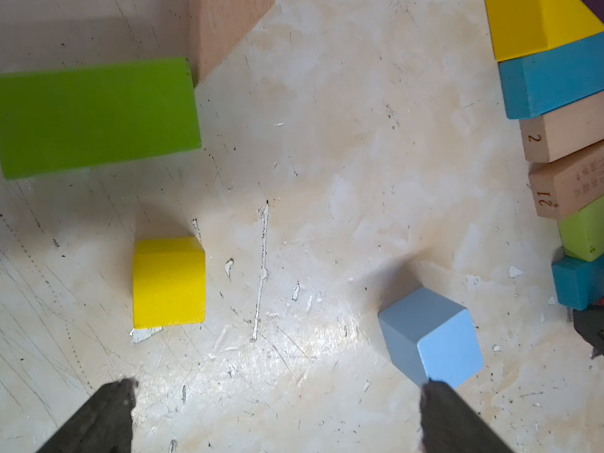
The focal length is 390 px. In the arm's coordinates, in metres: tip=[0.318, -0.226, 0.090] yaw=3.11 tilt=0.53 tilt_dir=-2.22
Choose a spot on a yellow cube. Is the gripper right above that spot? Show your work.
Yellow cube: at (169, 283)
Where the gripper would land: (211, 302)
Gap right in the picture ≈ -0.020 m
Gap up in the picture ≈ 0.016 m
Picture right, in the arm's axes = (cos(yaw), sin(yaw)) = (cos(3.11), sin(3.11)) = (-1.000, 0.032)
Picture up, in the arm's axes = (-sin(yaw), cos(yaw)) = (-0.032, -1.000)
Move = gap right · picture right + gap up · picture up = -0.020 · (-1.000, 0.032) + 0.016 · (-0.032, -1.000) = (0.019, -0.017) m
Goal = tip + move = (0.318, -0.226) + (0.019, -0.017) = (0.337, -0.243) m
Distance to move = √(0.019² + (-0.017)²) = 0.025 m
Lined up (within 0.02 m)? 0.025 ≥ 0.02, so no
